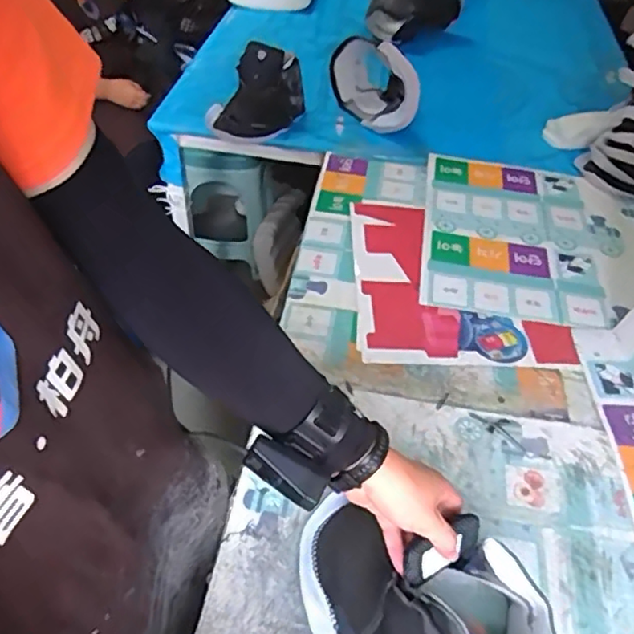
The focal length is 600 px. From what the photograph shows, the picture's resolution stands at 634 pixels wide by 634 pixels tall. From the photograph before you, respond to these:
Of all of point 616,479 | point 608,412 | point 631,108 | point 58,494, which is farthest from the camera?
point 631,108

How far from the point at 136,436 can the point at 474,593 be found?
1.457ft

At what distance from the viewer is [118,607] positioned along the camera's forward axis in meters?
0.46

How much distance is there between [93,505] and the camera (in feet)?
1.35

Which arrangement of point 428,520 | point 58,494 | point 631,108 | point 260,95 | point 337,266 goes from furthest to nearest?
point 260,95 → point 631,108 → point 337,266 → point 428,520 → point 58,494

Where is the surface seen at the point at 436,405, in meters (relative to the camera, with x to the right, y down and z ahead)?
(0.171, 0.127, 0.861)

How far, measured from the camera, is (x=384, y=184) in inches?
48.93

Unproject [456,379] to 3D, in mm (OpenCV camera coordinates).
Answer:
(210, 94, 907)

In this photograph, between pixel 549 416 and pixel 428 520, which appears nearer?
pixel 428 520

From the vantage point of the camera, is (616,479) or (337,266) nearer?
(616,479)

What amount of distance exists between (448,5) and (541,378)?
1266 mm

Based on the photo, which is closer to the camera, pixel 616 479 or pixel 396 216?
pixel 616 479

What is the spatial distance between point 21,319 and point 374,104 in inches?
47.78

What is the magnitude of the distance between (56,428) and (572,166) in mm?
1273

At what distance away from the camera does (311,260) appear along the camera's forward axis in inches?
42.58

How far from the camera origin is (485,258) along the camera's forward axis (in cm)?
113.3

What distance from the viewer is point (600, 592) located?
2.286 feet

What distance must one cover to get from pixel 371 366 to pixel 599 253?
0.51m

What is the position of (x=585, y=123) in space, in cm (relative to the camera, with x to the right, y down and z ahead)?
(58.6, -42.1, 131.6)

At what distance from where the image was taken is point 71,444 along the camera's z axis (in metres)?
0.39

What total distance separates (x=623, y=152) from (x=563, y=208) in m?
0.18

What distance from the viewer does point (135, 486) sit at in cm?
48.0

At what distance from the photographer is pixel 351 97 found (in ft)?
4.73
